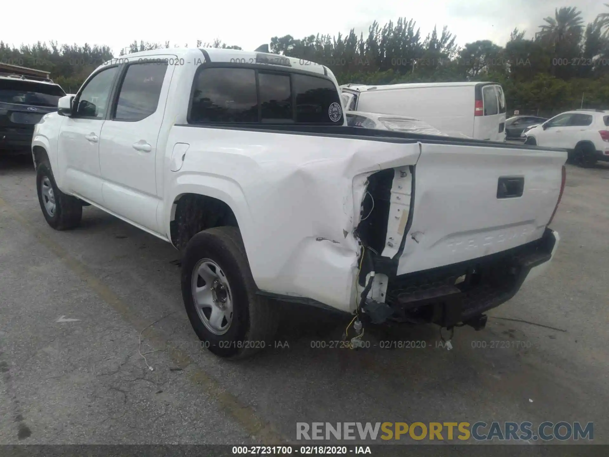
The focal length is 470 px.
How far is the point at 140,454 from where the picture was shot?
2336mm

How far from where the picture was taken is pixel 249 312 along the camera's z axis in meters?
2.79

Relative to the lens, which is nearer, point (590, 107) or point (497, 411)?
point (497, 411)

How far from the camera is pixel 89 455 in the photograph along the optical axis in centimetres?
232

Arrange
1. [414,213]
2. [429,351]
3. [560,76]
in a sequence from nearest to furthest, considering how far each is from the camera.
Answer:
[414,213] < [429,351] < [560,76]

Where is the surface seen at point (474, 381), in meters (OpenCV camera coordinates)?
(1.12, 1.01, 3.07)

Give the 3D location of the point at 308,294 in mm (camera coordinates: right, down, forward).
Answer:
(19, 347, 2465)

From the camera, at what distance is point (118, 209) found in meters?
4.21

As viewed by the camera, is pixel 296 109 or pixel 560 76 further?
pixel 560 76

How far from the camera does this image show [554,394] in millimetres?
2971

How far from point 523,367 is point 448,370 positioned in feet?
1.80

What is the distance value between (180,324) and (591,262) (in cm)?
473

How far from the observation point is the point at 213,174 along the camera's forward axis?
2.88 meters

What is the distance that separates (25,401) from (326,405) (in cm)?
174

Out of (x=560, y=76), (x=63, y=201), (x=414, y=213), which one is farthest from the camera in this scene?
(x=560, y=76)

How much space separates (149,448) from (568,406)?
245 cm

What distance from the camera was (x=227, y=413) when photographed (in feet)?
8.73

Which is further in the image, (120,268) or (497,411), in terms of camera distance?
(120,268)

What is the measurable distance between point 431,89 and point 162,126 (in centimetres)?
917

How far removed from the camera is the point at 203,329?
10.5 feet

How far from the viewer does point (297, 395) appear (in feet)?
9.31

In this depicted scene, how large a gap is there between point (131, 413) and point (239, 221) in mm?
1234

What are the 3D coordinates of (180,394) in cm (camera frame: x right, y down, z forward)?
(-75, 99, 281)
